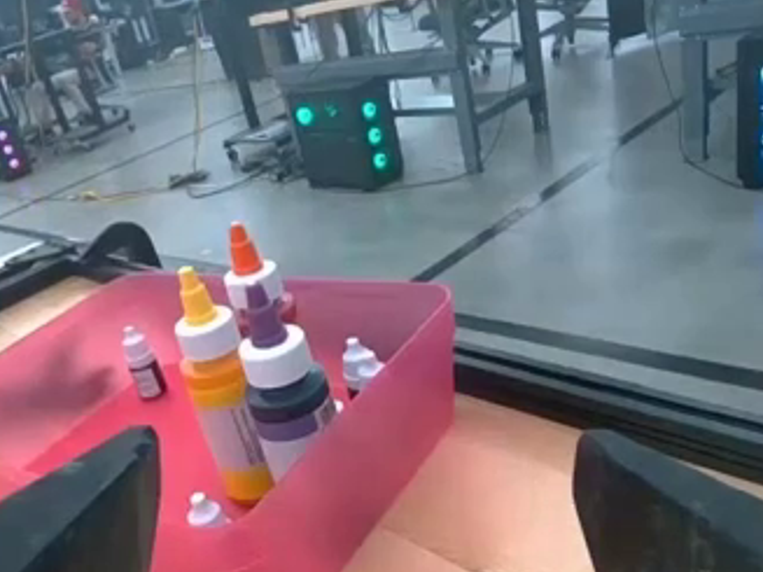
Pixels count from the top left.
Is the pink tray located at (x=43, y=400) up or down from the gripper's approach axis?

down

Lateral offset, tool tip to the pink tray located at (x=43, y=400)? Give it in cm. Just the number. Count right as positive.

-17.8

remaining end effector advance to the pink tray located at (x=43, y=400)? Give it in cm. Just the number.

34.1

